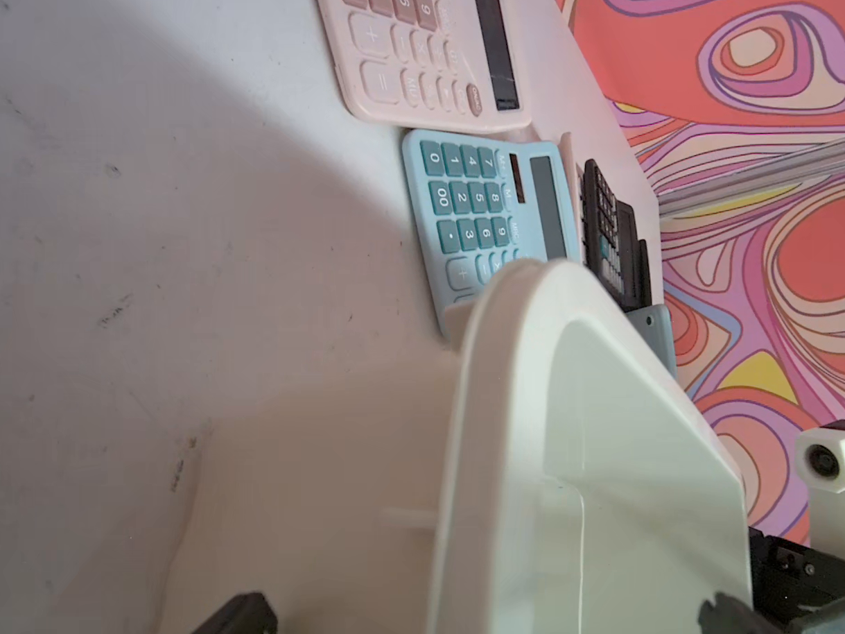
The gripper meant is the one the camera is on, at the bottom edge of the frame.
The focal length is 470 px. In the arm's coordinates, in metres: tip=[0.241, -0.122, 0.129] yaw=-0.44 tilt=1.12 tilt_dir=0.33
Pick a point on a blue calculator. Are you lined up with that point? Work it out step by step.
Blue calculator: at (489, 191)
Going straight down, the gripper lands at: (195, 559)
Gap right in the image ~ 0.149 m
Gap up in the image ~ 0.195 m
Image right, in the arm's axes = (cos(yaw), sin(yaw)) = (cos(-0.44), sin(-0.44)) = (0.905, -0.426)
Image up, in the arm's axes = (-sin(yaw), cos(yaw)) = (0.426, 0.905)
Move = gap right * image right + gap up * image up = 0.149 * (0.905, -0.426) + 0.195 * (0.426, 0.905) = (0.218, 0.113) m
Goal = tip + move = (0.241, -0.122) + (0.218, 0.113) = (0.459, -0.009) m
Distance to move = sqrt(0.218**2 + 0.113**2) = 0.246 m
Lined up (within 0.02 m)? 0.246 >= 0.02, so no
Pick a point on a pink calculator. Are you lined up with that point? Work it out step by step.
Pink calculator: at (411, 7)
Going straight down, the gripper lands at: (195, 559)
Gap right in the image ~ 0.069 m
Gap up in the image ~ 0.261 m
Image right, in the arm's axes = (cos(yaw), sin(yaw)) = (cos(-0.44), sin(-0.44)) = (0.905, -0.426)
Image up, in the arm's axes = (-sin(yaw), cos(yaw)) = (0.426, 0.905)
Move = gap right * image right + gap up * image up = 0.069 * (0.905, -0.426) + 0.261 * (0.426, 0.905) = (0.174, 0.207) m
Goal = tip + move = (0.241, -0.122) + (0.174, 0.207) = (0.415, 0.085) m
Distance to move = sqrt(0.174**2 + 0.207**2) = 0.270 m
Lined up (within 0.02 m)? 0.270 >= 0.02, so no
